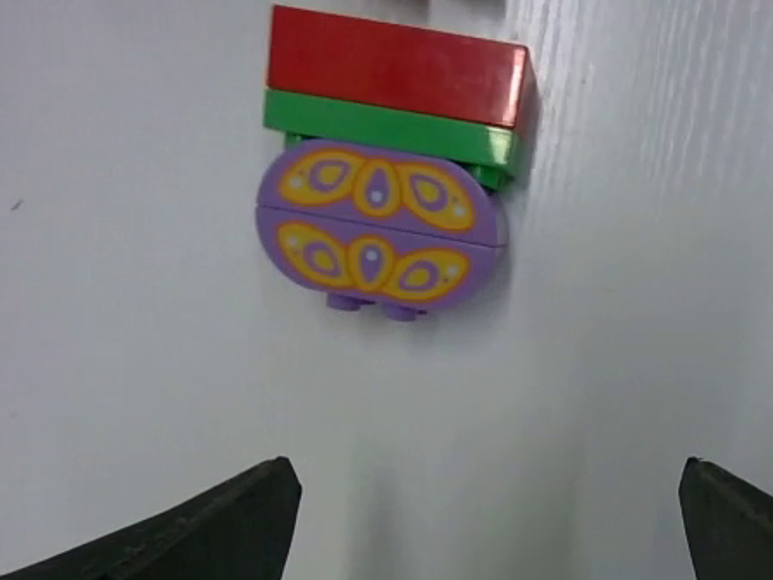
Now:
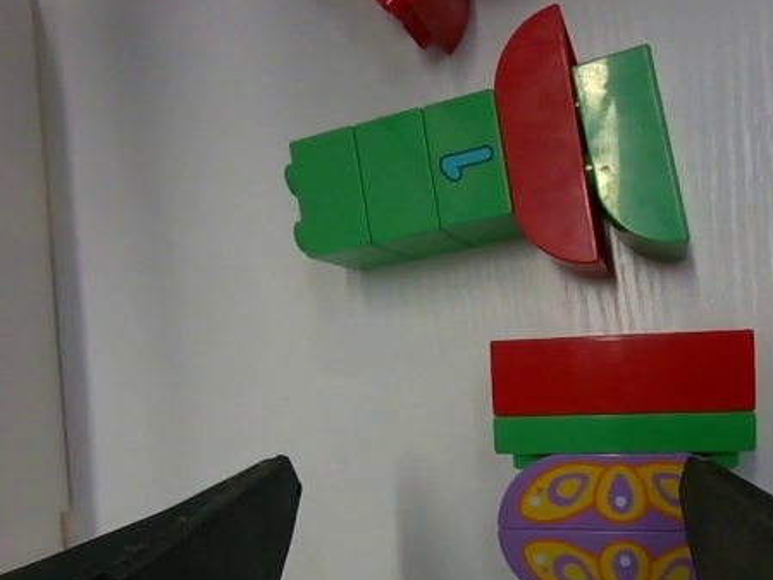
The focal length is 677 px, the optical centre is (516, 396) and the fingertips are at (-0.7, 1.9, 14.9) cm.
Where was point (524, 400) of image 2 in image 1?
[299, 75]
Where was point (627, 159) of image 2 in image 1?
out of view
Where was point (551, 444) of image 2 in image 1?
[319, 127]
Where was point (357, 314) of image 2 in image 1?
out of view
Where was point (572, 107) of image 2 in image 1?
out of view
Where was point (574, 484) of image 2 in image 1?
[335, 172]
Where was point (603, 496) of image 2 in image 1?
[360, 188]
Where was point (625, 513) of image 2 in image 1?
[379, 209]
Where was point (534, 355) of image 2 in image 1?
[315, 29]
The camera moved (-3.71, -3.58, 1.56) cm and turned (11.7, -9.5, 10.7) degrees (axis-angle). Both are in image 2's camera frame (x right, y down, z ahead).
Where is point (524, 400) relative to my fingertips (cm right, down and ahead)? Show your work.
Same point in image 1: (299, 75)
Lens distortion: small
Corrected for the turn = (299, 75) rotated by (-11.7, 9.5, -10.7) degrees = (390, 270)
Shift in x = 390 - 524 = -134 px
Pixels from centre = 390 - 516 = -126 px
Depth = (focal length * move right - pixels from centre * move ahead) / shift = (677 * (-3.71) - (-126) * 1.56) / (-134) = (-2511.67 - (-196.56)) / (-134) = -2315.11 / (-134) = 17.3 cm
Right of the camera = (x - centre x) * depth / focal length = (524 - 516) * 17.3 / 677 = 0.2 cm
Down from the camera = (y - centre y) * depth / focal length = (400 - 396) * 17.3 / 677 = 0.1 cm
Offset = (right, down, depth) - fingertips = (0.2, 0.1, 17.3) - (-0.7, 1.9, 14.9) = (0.9, -1.8, 2.4) cm
Between the fingers? no
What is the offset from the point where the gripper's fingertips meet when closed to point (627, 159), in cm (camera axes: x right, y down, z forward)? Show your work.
Same point in image 1: out of view, so can't triangulate
Estimated depth ~ 16.0 cm
Right of the camera = (x - centre x) * depth / focal length = (627 - 516) * 16.0 / 677 = 2.6 cm
Down from the camera = (y - centre y) * depth / focal length = (159 - 396) * 16.0 / 677 = -5.6 cm
Offset = (right, down, depth) - fingertips = (2.6, -5.6, 16.0) - (-0.7, 1.9, 14.9) = (3.3, -7.5, 1.1) cm
Between the fingers? no
